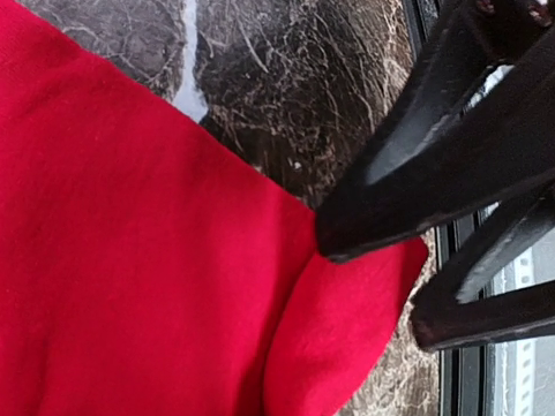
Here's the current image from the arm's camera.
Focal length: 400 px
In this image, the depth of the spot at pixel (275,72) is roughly 11.9 cm.
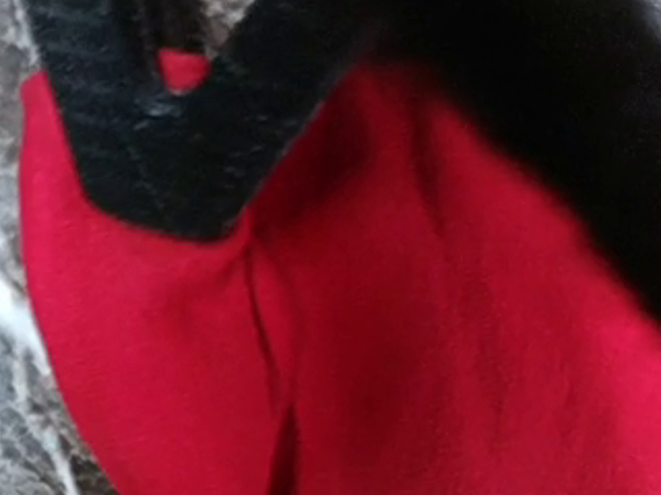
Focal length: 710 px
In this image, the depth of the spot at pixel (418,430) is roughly 9.6 cm.
